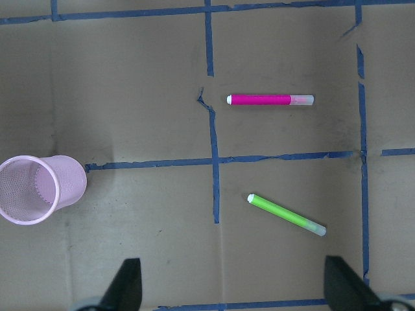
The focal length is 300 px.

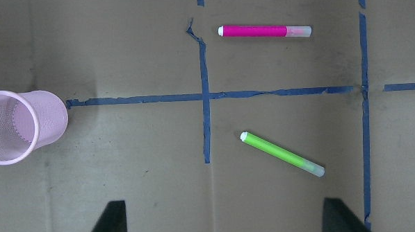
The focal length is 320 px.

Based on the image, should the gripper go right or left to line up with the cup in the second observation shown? Left
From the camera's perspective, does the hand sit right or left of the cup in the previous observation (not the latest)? Right
